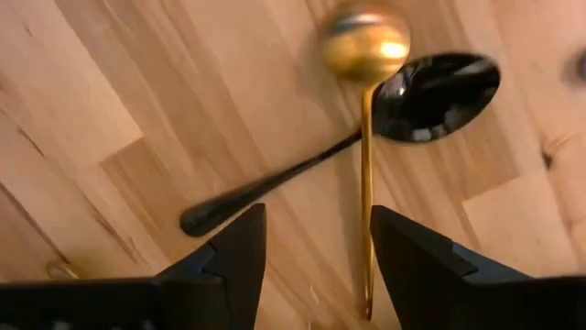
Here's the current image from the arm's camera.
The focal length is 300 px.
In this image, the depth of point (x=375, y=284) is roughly 17.9 cm.
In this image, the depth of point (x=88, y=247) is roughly 17.4 cm.
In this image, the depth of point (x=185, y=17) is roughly 13.9 cm.
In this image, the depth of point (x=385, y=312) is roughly 18.4 cm.
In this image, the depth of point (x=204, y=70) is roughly 14.5 cm.
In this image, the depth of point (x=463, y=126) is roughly 14.4 cm.
